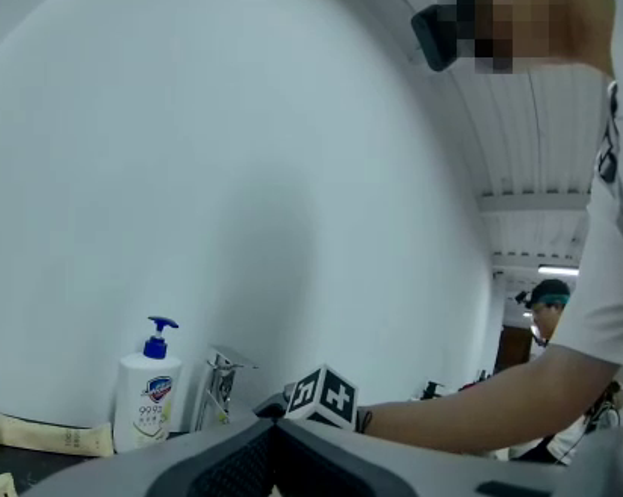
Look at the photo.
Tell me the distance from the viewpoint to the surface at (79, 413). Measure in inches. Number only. 6.8
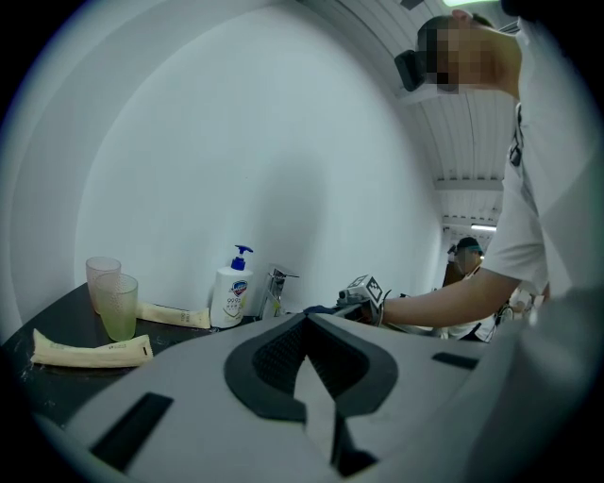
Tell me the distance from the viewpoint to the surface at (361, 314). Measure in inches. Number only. 11.6
